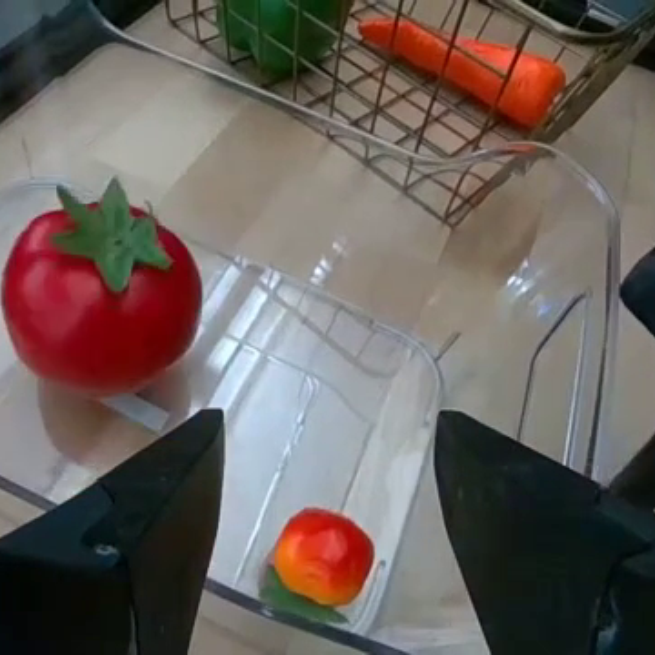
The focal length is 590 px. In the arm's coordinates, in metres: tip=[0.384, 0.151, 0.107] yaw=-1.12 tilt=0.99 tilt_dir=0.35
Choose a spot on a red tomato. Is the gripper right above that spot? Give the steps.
Red tomato: pixel (100, 290)
Going straight down, the gripper lands at: (259, 588)
Gap right in the picture ≈ -0.059 m
Gap up in the picture ≈ 0.071 m
Picture right, in the arm's axes = (cos(yaw), sin(yaw)) = (cos(-1.12), sin(-1.12)) = (0.436, -0.900)
Picture up, in the arm's axes = (-sin(yaw), cos(yaw)) = (0.900, 0.436)
Move = gap right × picture right + gap up × picture up = -0.059 × (0.436, -0.900) + 0.071 × (0.900, 0.436) = (0.038, 0.084) m
New position = tip + move = (0.384, 0.151) + (0.038, 0.084) = (0.422, 0.235) m
Distance to move = √(0.038² + 0.084²) = 0.092 m
Lined up (within 0.02 m)? 0.092 ≥ 0.02, so no
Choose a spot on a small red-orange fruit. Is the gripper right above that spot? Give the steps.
Small red-orange fruit: pixel (319, 557)
Going straight down, the gripper lands at: (259, 588)
Gap right in the picture ≈ 0.016 m
Gap up in the picture ≈ 0.003 m
Picture right, in the arm's axes = (cos(yaw), sin(yaw)) = (cos(-1.12), sin(-1.12)) = (0.436, -0.900)
Picture up, in the arm's axes = (-sin(yaw), cos(yaw)) = (0.900, 0.436)
Move = gap right × picture right + gap up × picture up = 0.016 × (0.436, -0.900) + 0.003 × (0.900, 0.436) = (0.010, -0.013) m
New position = tip + move = (0.384, 0.151) + (0.010, -0.013) = (0.394, 0.138) m
Distance to move = √(0.010² + (-0.013)²) = 0.016 m
Lined up (within 0.02 m)? 0.016 < 0.02, so yes
